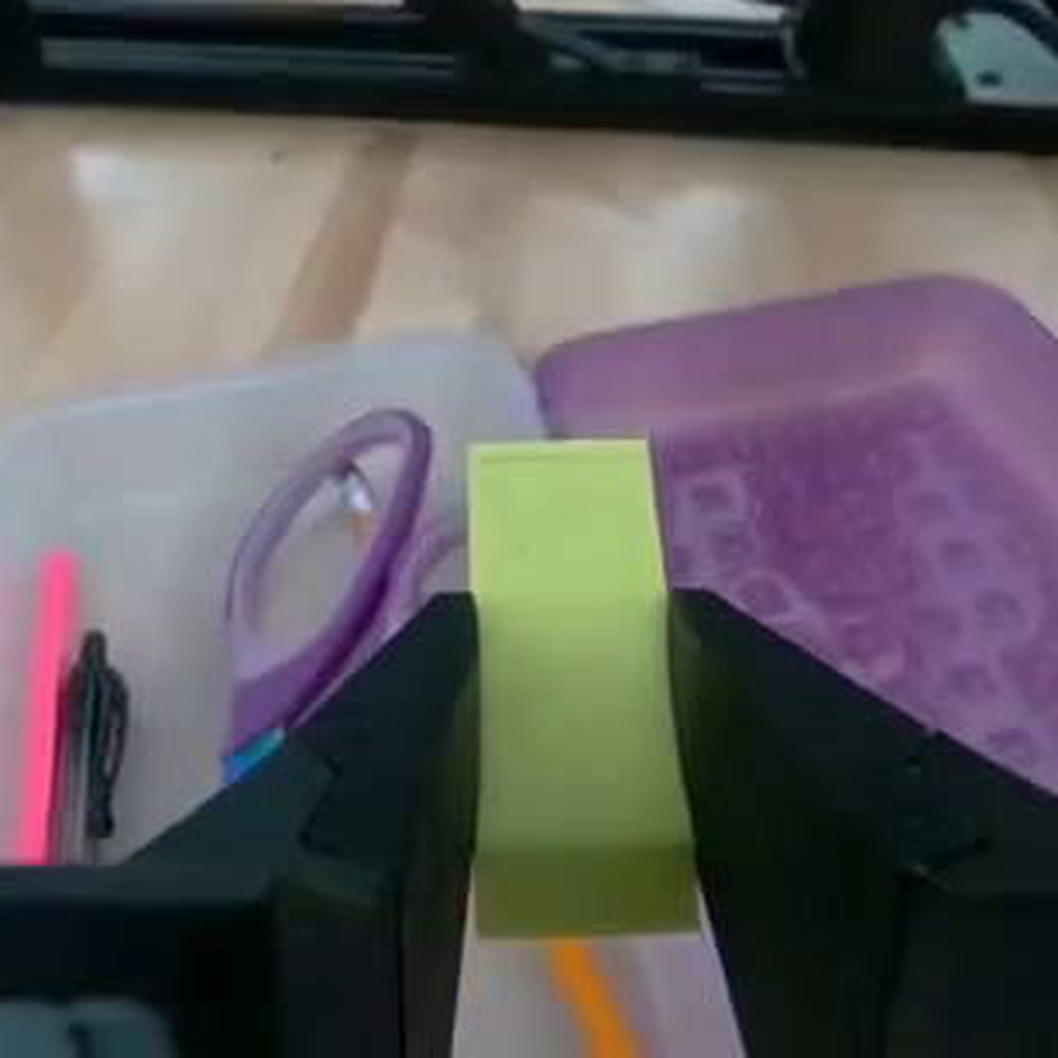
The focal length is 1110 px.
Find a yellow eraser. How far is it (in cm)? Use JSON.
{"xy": [585, 870], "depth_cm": 9.9}
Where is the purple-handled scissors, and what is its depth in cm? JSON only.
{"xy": [290, 674], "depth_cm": 22.7}
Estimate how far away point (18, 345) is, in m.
0.339
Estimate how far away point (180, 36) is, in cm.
46.7
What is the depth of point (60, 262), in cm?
37.2
